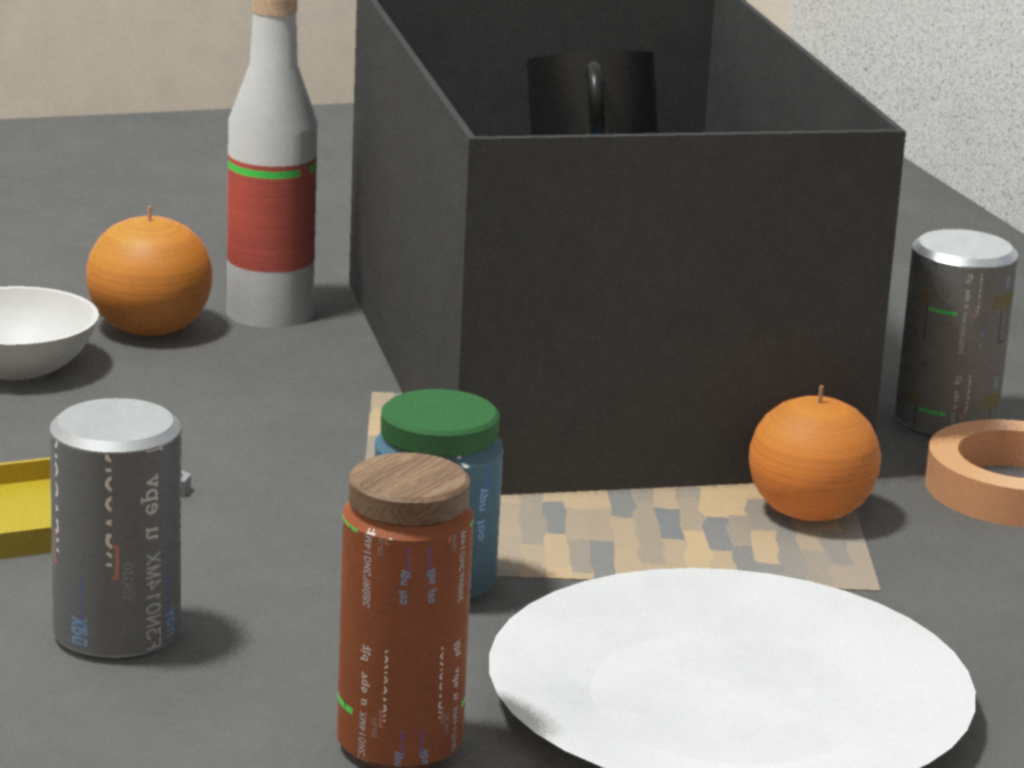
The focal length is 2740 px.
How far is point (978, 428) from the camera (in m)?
1.696
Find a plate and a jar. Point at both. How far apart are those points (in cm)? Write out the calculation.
Plate: pixel (729, 674), depth ≈ 141.6 cm
Jar: pixel (404, 610), depth ≈ 127.7 cm
Gap in the image plane ≈ 16.9 cm
Depth gap = 141.6 − 127.7 = 13.9 cm
Straight-line distance = √(gap in the image plane² + depth gap²) = √(16.9² + 13.9²) = 21.9 cm
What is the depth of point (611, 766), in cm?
129.3
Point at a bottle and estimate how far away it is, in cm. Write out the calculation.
Pixel: (272, 179)
Edges: (228, 163), (316, 164)
Size in the image = √((316 − 228)² + (164 − 163)²) = 88 px
Physical size ≈ 6.0 cm
Distance = focal length × physical size ÷ size in the image = 2740 × 6.0 ÷ 88 = 186.8 cm
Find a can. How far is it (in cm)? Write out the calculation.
Pixel: (116, 528)
Edges: (115, 398), (115, 660)
Size in the image = 660 − 398 = 262 px
Physical size ≈ 13.4 cm
Distance = focal length × physical size ÷ size in the image = 2740 × 13.4 ÷ 262 = 140.1 cm
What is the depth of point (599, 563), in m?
1.542
